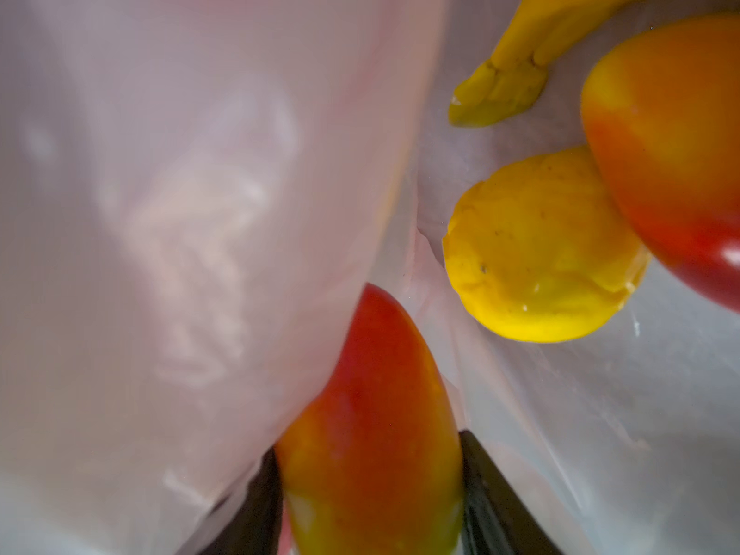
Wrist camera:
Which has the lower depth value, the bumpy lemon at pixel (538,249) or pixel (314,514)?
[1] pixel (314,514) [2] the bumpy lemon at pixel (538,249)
[1]
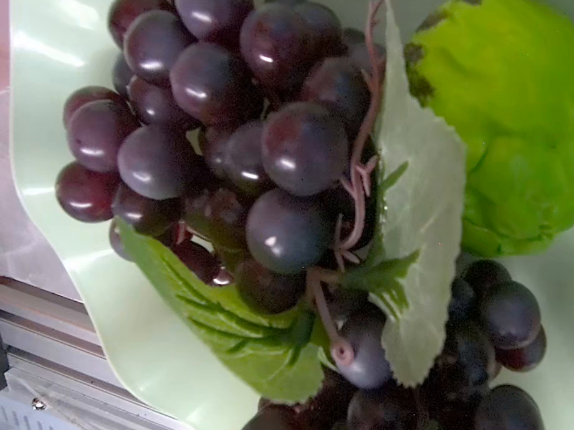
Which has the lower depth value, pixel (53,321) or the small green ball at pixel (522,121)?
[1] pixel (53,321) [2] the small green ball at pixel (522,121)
[2]
